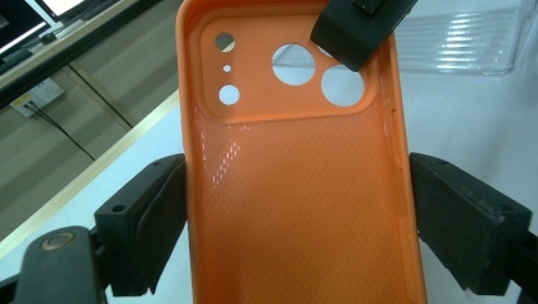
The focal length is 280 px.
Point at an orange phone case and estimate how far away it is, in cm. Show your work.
Location: (303, 229)
Endpoints: (186, 159), (405, 144)
Size in pixels = √((405 − 186)² + (159 − 144)²) = 220 px
True size ≈ 6.9 cm
Distance from the camera = focal length × true size / size in pixels = 280 × 6.9 / 220 = 8.8 cm
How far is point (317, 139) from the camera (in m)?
0.09
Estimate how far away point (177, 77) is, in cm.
152.3
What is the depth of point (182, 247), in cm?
21.9
